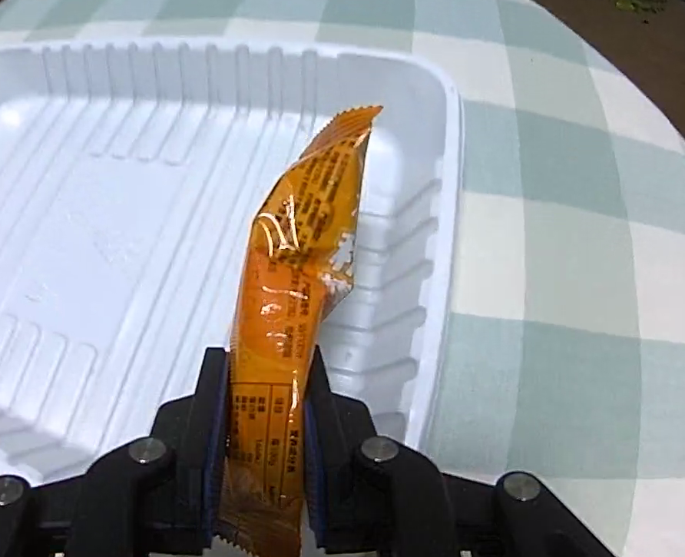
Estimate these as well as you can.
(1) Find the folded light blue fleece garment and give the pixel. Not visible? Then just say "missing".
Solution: missing
